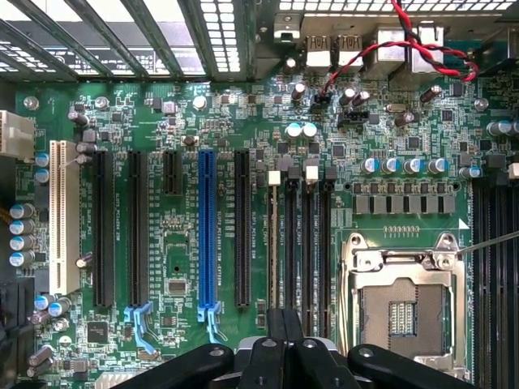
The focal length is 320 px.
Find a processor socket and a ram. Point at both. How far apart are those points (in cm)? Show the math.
Processor socket: pixel (403, 305), depth ≈ 19.0 cm
Ram: pixel (274, 242), depth ≈ 18.7 cm
Gap across the image ≈ 8.6 cm
Depth gap = 19.0 - 18.7 = 0.3 cm
Total distance = sqrt(gap across the image^2 + depth gap^2) = sqrt(8.6^2 + 0.3^2) = 8.6 cm
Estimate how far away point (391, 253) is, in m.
0.190
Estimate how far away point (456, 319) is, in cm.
19.1
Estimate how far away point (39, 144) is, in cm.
18.8
